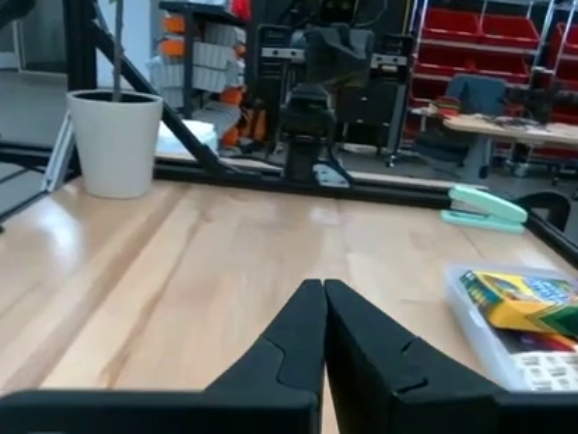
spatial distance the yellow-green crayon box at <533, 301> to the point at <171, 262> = 354 millimetres
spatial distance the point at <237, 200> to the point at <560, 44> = 4311 millimetres
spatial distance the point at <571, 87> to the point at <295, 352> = 4742 millimetres
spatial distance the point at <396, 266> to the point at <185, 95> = 2286 millimetres
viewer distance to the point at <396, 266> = 537 millimetres
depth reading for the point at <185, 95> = 2573 millimetres
